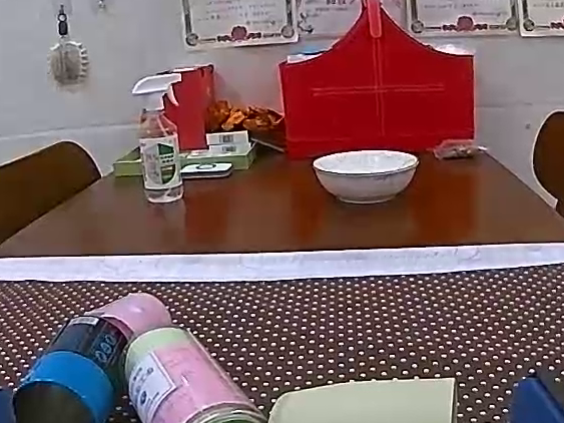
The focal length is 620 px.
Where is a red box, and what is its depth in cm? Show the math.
Location: (379, 101)
Edges: (278, 74), (472, 63)
Size in the image = √((472 − 278)² + (74 − 63)²) = 194 px
Physical size ≈ 42.1 cm
Distance from the camera = focal length × physical size / size in the image = 620 × 42.1 / 194 = 134.5 cm
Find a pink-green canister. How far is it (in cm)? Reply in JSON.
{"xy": [198, 417], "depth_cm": 34.2}
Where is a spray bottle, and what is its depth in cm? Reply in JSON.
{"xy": [160, 151], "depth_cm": 104.7}
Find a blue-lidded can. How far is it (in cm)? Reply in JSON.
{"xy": [68, 387], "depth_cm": 38.5}
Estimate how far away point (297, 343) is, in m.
0.547
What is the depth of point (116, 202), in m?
1.075
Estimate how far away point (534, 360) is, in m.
0.469
